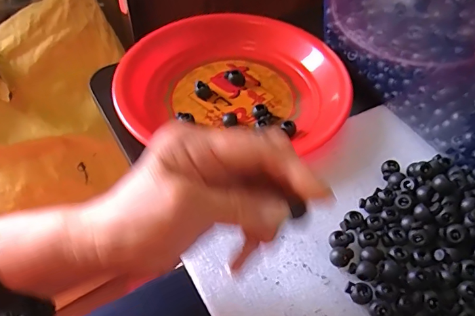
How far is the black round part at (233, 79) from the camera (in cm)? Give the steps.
Edges: (225, 78), (245, 78)
Physical size ≈ 2.1 cm
Size in the image = 245 - 225 = 20 px
Focal length ≈ 420 px
Depth = focal length · physical size / size in the image = 420 · 2.1 / 20 = 44.1 cm
